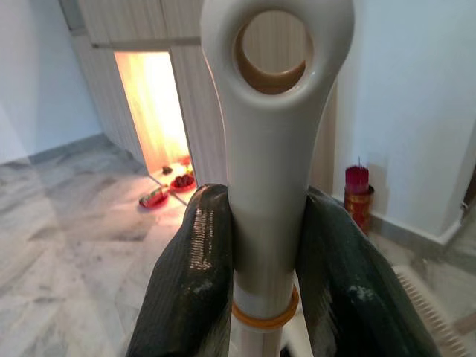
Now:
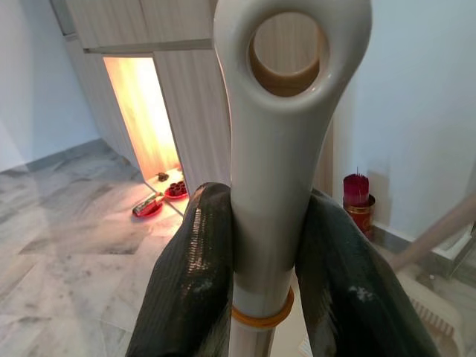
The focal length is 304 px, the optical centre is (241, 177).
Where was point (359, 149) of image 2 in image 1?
[360, 142]
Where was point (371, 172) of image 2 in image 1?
[370, 164]
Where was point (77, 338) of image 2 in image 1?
[93, 316]
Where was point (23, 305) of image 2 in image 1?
[37, 287]
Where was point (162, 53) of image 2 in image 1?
[180, 48]
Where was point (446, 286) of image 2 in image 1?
[438, 269]
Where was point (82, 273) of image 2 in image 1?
[93, 258]
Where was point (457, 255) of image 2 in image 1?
[448, 241]
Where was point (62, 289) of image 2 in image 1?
[74, 273]
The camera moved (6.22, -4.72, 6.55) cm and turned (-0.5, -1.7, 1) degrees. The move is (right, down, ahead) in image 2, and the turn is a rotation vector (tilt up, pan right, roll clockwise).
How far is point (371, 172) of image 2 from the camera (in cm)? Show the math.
Same point in image 1: (370, 164)
Lens distortion: small
Corrected for the turn = (370, 164) rotated by (0.5, 1.7, -1) degrees = (381, 159)
Shift in y = 159 - 172 = -13 px
Pixels from centre = 159 - 177 = -18 px
Depth = (focal length * move down - pixels from centre * move ahead) / shift = (304 * (-4.72) - (-18) * 6.55) / (-13) = (-1434.88 - (-117.9)) / (-13) = -1316.98 / (-13) = 101.3 cm
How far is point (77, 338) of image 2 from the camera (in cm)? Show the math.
Same point in image 1: (93, 316)
Lens distortion: small
Corrected for the turn = (93, 316) rotated by (0.5, 1.7, -1) degrees = (107, 313)
Shift in x = 107 - 77 = 30 px
Pixels from centre = 107 - 241 = -134 px
Depth = (focal length * move right - pixels from centre * move ahead) / shift = (304 * 6.22 - (-134) * 6.55) / 30 = (1890.88 - (-877.7)) / 30 = 2768.58 / 30 = 92.3 cm
